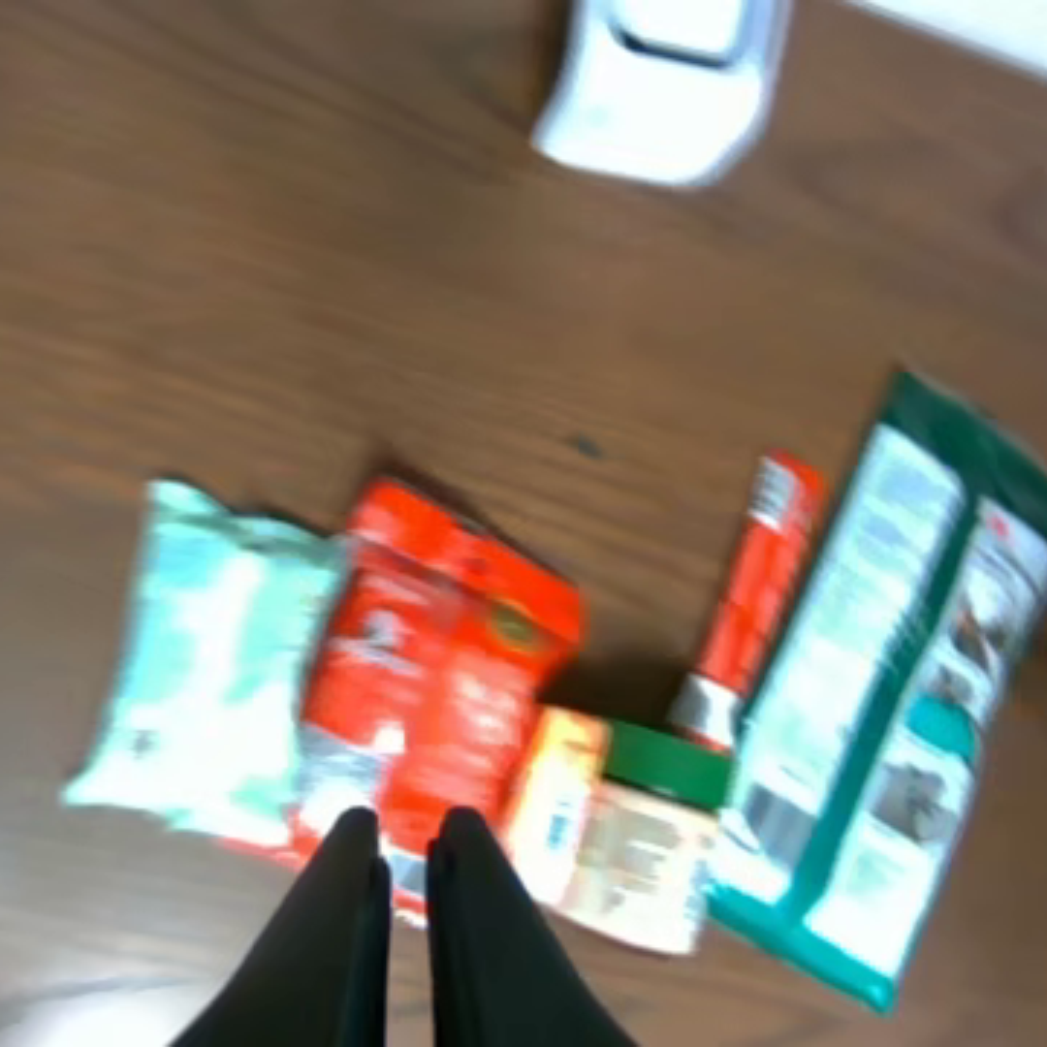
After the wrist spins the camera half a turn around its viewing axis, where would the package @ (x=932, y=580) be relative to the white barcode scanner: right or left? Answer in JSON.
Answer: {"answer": "left"}
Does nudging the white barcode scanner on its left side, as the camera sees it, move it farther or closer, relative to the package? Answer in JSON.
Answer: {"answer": "closer"}
